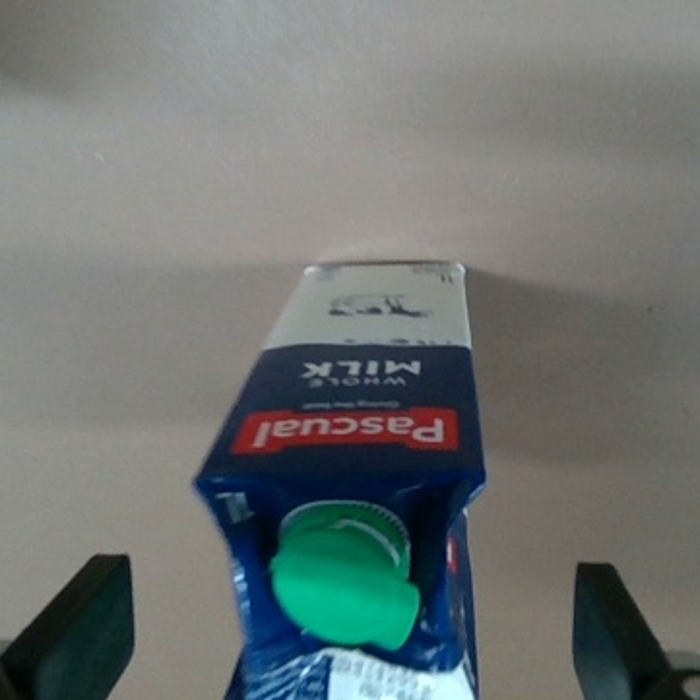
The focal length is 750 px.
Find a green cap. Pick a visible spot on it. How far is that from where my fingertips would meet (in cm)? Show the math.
Where the fingertips would meet: at (354, 602), depth ≈ 16.4 cm
Green cap: at (342, 561), depth ≈ 17.0 cm
Ahead = object depth - fingertip depth = 17.0 - 16.4 = 0.6 cm
Right of the fingertips ≈ -0.3 cm
Down from the fingertips ≈ -0.7 cm
Distance = √(ahead² + right² + down²) = √(0.6² + (-0.3)² + (-0.7)²) = 1.0 cm
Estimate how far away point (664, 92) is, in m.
0.326
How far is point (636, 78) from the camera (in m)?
0.325
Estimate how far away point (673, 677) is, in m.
0.108
